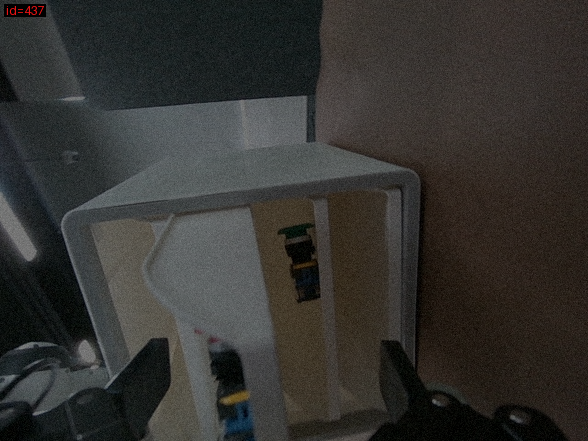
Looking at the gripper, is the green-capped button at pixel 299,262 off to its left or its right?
right

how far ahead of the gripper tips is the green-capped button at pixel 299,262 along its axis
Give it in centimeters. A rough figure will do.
20

